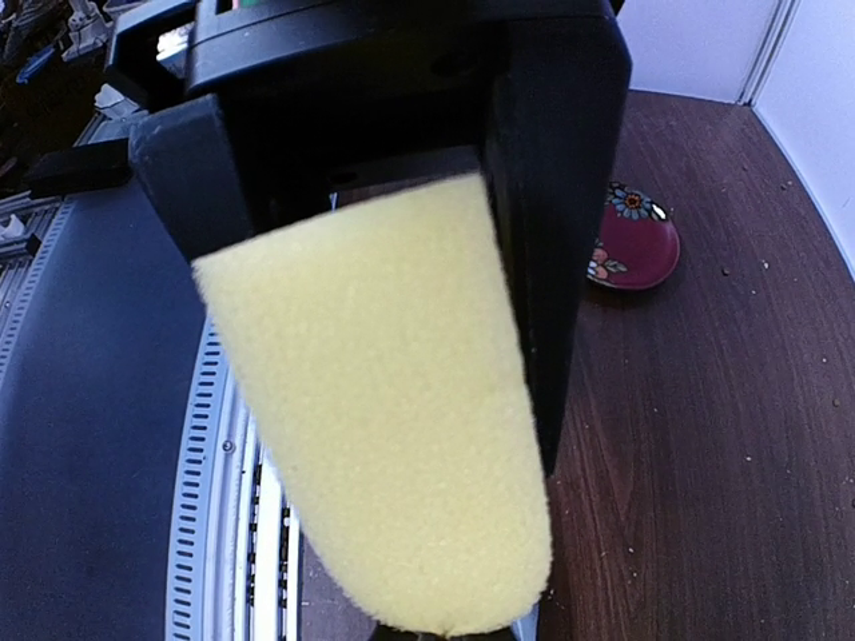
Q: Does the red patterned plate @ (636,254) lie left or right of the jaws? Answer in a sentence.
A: In this image, the red patterned plate @ (636,254) sits on the gripper's right.
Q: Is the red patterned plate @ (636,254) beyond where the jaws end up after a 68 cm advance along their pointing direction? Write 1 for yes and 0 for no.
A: 0
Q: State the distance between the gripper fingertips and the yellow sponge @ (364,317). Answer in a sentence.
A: Measured at the fingertips, my distance to the yellow sponge @ (364,317) is 7.2 cm.
